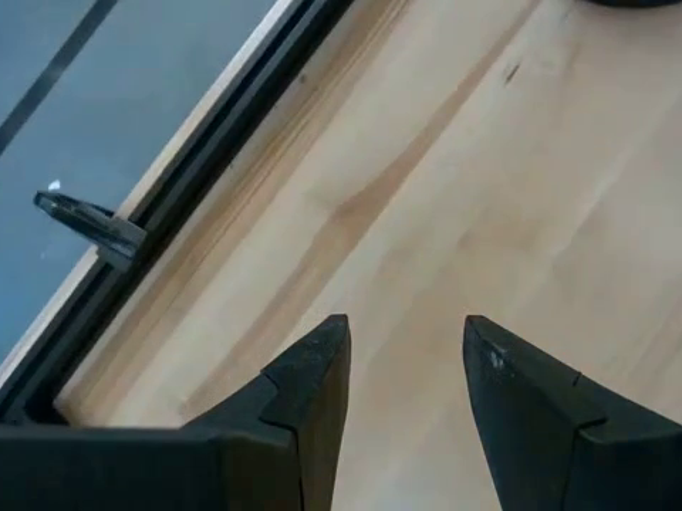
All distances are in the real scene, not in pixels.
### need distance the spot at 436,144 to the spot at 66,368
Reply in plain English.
I'd say 254 mm.

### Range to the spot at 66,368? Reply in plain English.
282 mm.

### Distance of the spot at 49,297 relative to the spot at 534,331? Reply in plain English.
Straight line: 1482 mm.

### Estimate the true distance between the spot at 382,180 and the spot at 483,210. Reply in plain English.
Around 58 mm.

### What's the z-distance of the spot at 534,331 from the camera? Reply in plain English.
Close to 221 mm.

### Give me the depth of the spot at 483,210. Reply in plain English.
Close to 238 mm.

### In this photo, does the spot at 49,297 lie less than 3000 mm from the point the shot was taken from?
Yes

